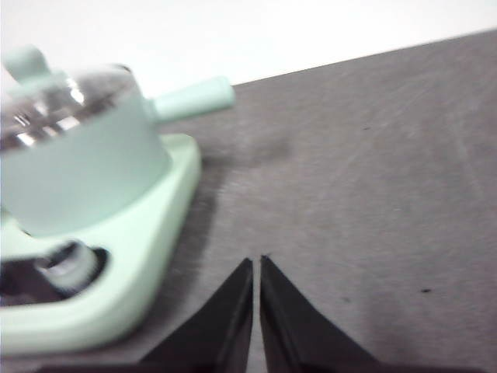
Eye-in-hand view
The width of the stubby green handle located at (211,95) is 3 cm.
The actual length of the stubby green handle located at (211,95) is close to 8 cm.
